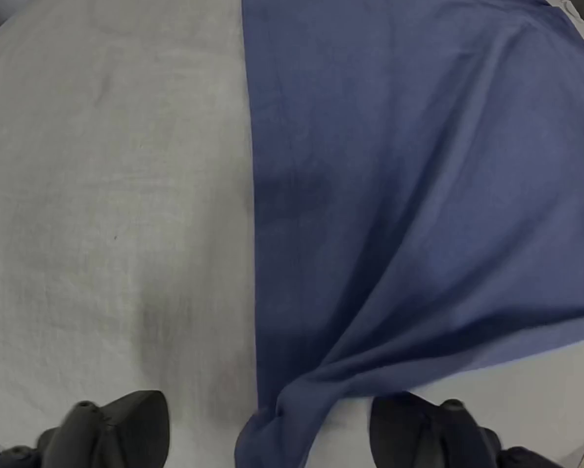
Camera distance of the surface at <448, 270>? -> It's about 12.3 cm away.
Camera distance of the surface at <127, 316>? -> It's about 11.5 cm away.
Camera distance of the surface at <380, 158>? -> It's about 14.0 cm away.
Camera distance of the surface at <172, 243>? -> It's about 12.7 cm away.
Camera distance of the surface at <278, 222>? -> It's about 12.9 cm away.
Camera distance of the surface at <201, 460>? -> It's about 9.4 cm away.
